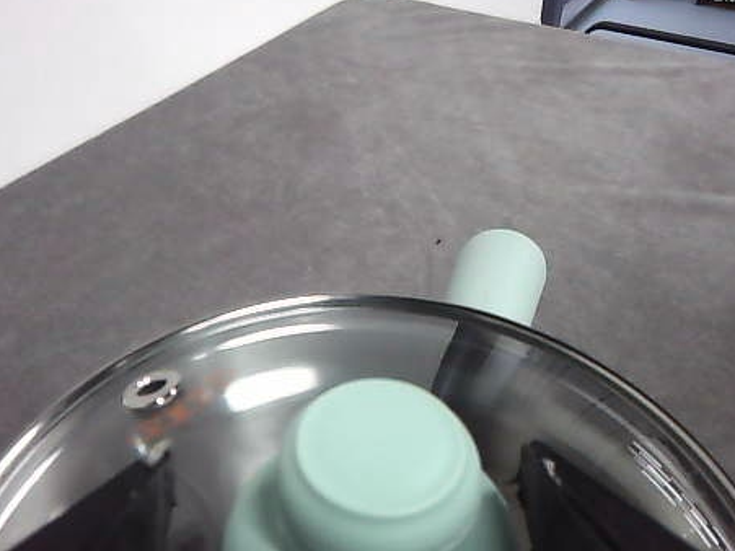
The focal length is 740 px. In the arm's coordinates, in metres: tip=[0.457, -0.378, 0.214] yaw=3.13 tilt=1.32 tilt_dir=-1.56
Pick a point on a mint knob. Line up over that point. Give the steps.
Mint knob: at (375, 525)
Where the gripper would land: (352, 468)
Offset right in the picture ~ 0.004 m
Offset up in the picture ~ -0.019 m
Picture right, in the arm's axes = (cos(yaw), sin(yaw)) = (cos(3.13), sin(3.13)) = (-1.000, 0.012)
Picture up, in the arm's axes = (-sin(yaw), cos(yaw)) = (-0.012, -1.000)
Move = offset right * picture right + offset up * picture up = 0.004 * (-1.000, 0.012) + (-0.019) * (-0.012, -1.000) = (-0.004, 0.019) m
New position = tip + move = (0.457, -0.378) + (-0.004, 0.019) = (0.453, -0.359) m
Length of the move = sqrt((-0.004)**2 + 0.019**2) = 0.019 m
Lined up to begin with (within 0.02 m)? 0.019 < 0.02, so yes
